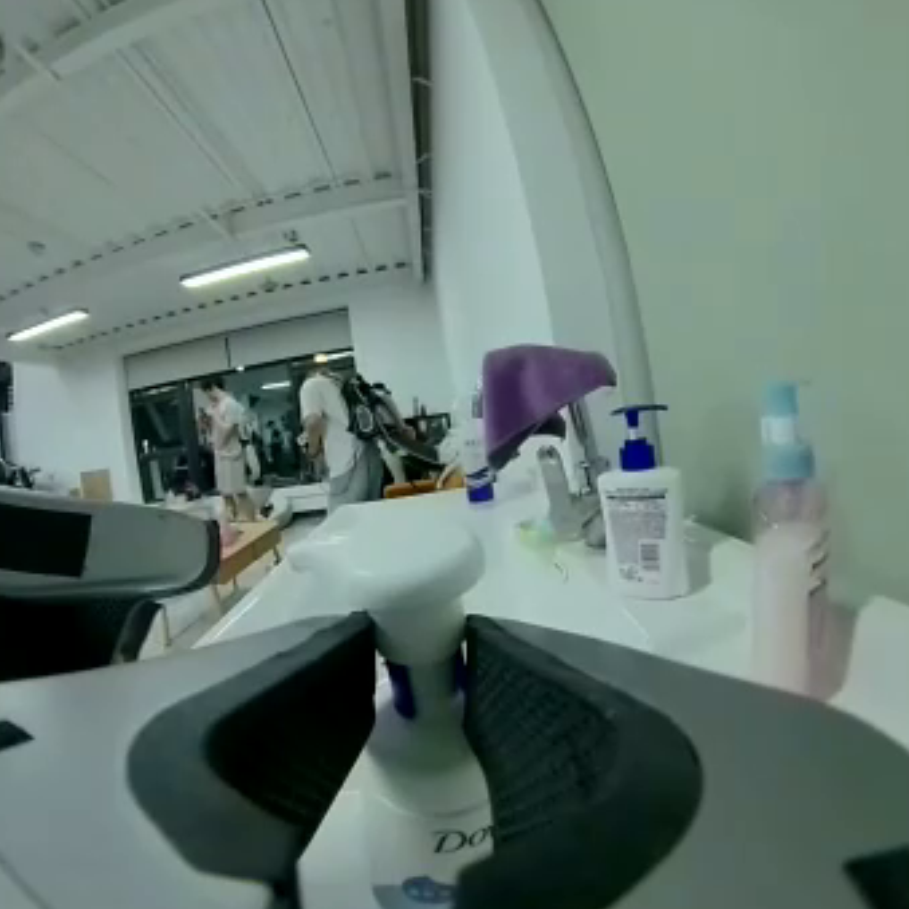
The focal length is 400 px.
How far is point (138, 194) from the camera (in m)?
2.165
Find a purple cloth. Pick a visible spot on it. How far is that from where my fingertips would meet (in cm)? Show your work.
Where the fingertips would meet: at (403, 607), depth ≈ 10.7 cm
Purple cloth: at (526, 382), depth ≈ 47.2 cm
Ahead = object depth - fingertip depth = 47.2 - 10.7 = 36.5 cm
Right of the fingertips ≈ 12.4 cm
Down from the fingertips ≈ -9.4 cm
Total distance = √(ahead² + right² + down²) = √(36.5² + 12.4² + (-9.4)²) = 39.7 cm
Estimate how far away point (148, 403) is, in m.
3.700
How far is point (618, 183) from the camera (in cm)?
70.3
